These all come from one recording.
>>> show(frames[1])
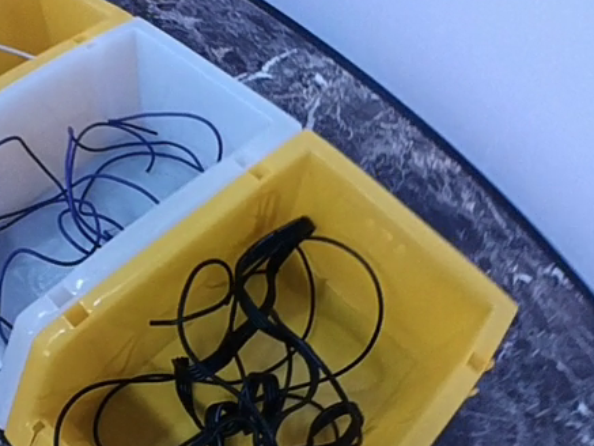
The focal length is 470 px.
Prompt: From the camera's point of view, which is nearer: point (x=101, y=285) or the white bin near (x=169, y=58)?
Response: point (x=101, y=285)

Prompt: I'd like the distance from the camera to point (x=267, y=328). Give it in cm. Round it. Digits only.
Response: 18

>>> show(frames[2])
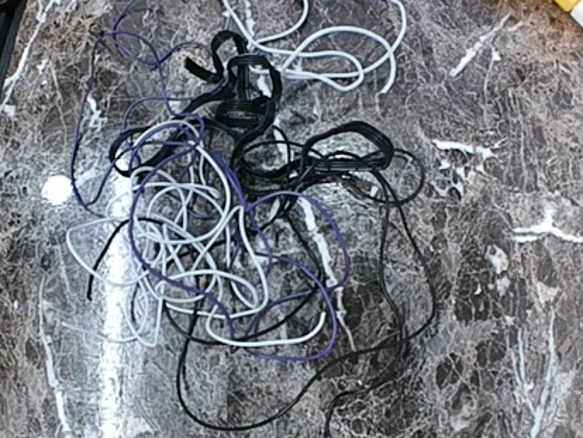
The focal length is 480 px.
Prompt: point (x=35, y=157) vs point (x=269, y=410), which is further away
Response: point (x=35, y=157)

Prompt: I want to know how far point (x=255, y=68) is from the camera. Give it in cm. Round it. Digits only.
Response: 31

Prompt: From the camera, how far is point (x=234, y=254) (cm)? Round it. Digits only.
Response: 26

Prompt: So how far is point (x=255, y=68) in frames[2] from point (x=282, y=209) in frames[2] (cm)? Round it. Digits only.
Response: 10

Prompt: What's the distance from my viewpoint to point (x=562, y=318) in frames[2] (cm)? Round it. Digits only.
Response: 25

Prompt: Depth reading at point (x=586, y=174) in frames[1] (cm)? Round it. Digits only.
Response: 28

